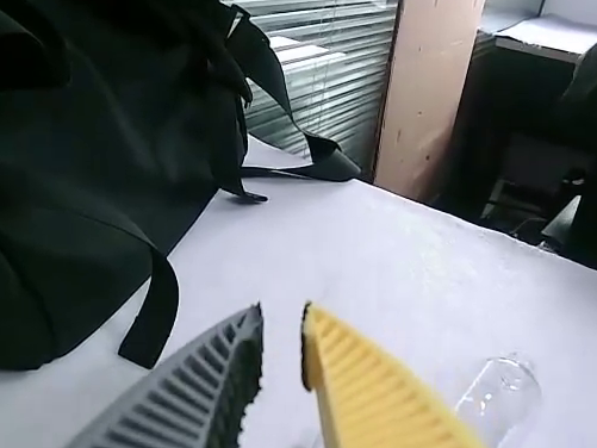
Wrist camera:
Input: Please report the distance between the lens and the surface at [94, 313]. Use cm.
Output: About 33.9 centimeters.
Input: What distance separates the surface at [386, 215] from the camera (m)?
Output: About 0.502 meters.
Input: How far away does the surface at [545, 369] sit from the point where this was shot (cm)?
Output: About 35.4 centimeters.
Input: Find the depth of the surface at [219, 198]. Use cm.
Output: About 49.6 centimeters.
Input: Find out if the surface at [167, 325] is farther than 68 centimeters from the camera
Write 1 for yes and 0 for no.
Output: 0
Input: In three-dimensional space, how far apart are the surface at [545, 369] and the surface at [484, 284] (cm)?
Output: About 8.7 centimeters.
